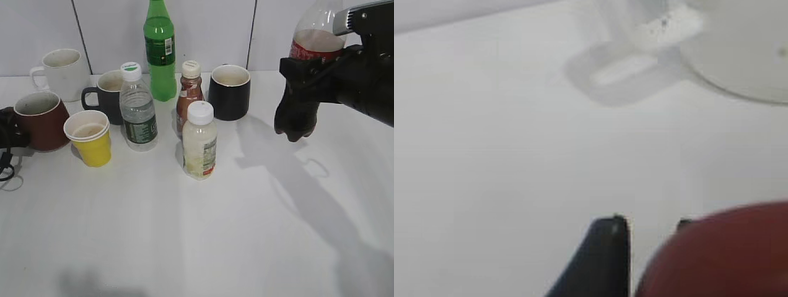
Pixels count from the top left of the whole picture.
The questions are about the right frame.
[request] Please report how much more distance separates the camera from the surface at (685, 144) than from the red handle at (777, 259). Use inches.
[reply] Approximately 4.9 inches.
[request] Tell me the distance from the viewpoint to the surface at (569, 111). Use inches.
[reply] About 8.9 inches.
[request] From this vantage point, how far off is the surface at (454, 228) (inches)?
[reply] I'd say 7.6 inches.
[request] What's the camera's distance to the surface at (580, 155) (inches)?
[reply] 8.2 inches, roughly.
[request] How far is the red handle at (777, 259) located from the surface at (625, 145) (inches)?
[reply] Straight line: 5.2 inches.
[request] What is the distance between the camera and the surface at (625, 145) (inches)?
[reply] I'd say 8.2 inches.
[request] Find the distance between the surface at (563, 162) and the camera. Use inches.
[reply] The surface at (563, 162) sits about 8.1 inches away.
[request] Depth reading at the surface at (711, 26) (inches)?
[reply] Roughly 8.1 inches.
